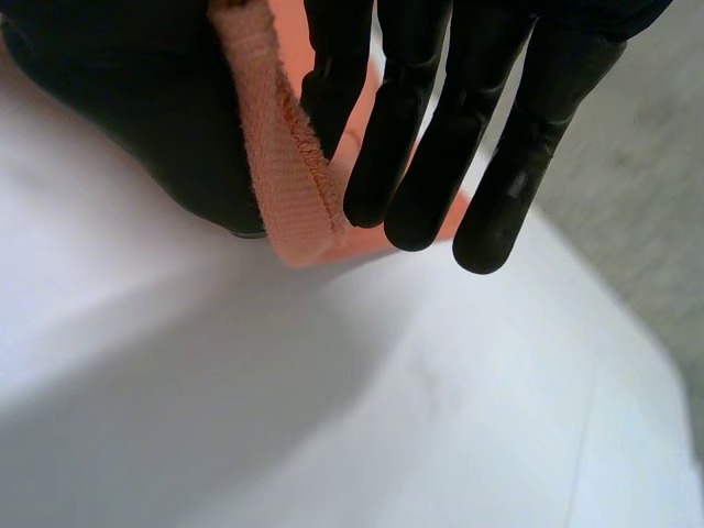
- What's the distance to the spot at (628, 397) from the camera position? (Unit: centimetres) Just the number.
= 37.4
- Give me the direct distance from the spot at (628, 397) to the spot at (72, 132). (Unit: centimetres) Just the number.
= 44.8
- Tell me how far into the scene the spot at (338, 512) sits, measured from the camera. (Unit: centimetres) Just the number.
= 16.5
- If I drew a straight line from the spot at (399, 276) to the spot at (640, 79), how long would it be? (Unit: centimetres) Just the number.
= 38.3
